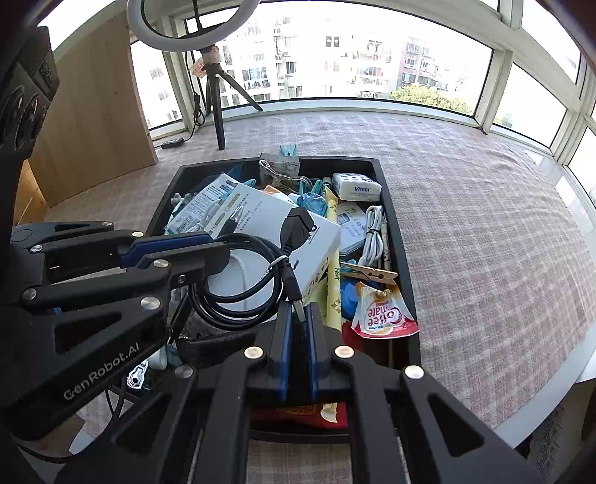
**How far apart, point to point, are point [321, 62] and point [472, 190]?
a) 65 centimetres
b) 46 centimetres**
b

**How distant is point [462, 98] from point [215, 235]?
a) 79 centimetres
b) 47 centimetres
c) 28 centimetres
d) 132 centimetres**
a

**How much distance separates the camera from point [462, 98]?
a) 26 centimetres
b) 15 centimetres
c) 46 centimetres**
c

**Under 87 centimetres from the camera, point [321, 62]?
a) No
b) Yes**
b

